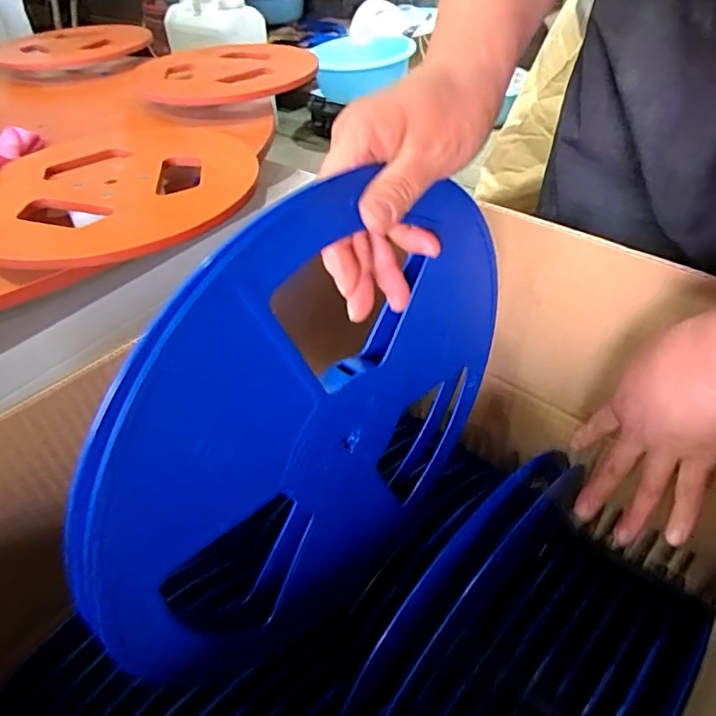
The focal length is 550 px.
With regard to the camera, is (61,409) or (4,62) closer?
(61,409)

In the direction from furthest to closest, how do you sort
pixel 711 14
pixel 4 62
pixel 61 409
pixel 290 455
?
1. pixel 4 62
2. pixel 711 14
3. pixel 61 409
4. pixel 290 455

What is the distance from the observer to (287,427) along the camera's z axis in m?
0.294

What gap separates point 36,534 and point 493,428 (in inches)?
17.18

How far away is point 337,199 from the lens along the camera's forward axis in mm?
256

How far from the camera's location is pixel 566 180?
19.85 inches

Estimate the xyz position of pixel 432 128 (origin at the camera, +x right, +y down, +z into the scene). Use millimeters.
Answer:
(35, -109, 262)

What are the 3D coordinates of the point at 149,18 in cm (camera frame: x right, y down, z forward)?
(-73.6, -120.0, 195.7)

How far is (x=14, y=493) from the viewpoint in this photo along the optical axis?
347 millimetres

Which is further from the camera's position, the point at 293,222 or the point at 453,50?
the point at 453,50

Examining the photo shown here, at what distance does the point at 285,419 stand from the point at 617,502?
284 mm

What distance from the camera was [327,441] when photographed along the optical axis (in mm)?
330

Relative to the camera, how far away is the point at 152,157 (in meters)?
0.564

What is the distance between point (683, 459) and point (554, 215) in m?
0.260

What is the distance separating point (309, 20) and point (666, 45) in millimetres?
2368

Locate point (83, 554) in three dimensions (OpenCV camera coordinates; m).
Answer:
(-0.111, 0.079, 0.223)

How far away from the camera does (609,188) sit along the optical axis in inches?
18.83

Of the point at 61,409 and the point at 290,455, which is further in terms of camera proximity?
the point at 61,409

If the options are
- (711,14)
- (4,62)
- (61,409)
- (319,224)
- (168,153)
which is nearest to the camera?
(319,224)

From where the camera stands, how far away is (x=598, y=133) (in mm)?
469

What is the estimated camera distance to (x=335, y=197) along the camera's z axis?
0.256m

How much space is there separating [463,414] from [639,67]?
0.291 m

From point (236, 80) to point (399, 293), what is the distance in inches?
24.22
